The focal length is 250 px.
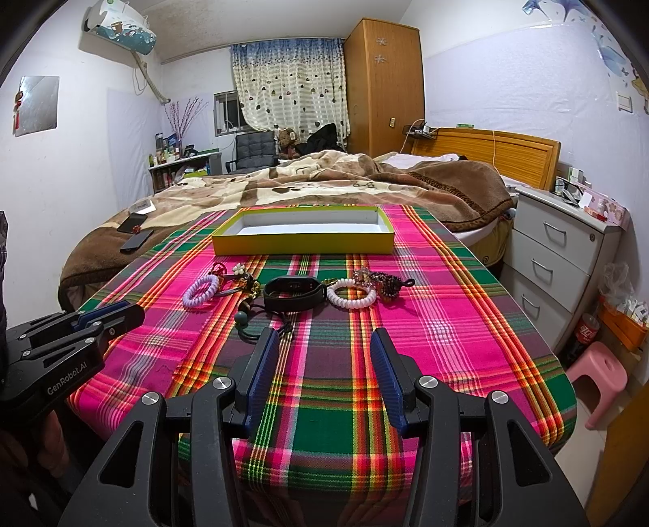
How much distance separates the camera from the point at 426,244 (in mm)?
388

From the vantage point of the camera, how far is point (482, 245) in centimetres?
77.9

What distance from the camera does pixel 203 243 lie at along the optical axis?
1.395ft

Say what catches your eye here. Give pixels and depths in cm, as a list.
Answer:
- brown blanket [325, 178]: 124.7 cm

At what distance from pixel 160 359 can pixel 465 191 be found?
41.20 inches

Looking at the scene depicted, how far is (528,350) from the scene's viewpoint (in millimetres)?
172

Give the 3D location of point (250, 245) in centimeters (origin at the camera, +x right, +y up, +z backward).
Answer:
(-10.9, 3.9, -36.3)

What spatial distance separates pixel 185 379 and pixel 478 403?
20.0 cm

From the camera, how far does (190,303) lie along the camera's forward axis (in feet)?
0.83

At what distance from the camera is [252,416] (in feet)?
0.22

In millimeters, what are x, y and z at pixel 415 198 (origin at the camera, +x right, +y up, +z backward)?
(377, 301, -936)

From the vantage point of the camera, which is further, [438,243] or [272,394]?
[438,243]

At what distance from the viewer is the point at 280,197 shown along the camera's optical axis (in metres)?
0.93

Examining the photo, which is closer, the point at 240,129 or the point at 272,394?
the point at 272,394

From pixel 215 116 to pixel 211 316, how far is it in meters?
2.95

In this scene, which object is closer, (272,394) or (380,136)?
(272,394)

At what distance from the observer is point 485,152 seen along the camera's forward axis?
1.16 m

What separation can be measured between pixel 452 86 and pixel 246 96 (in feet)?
6.93
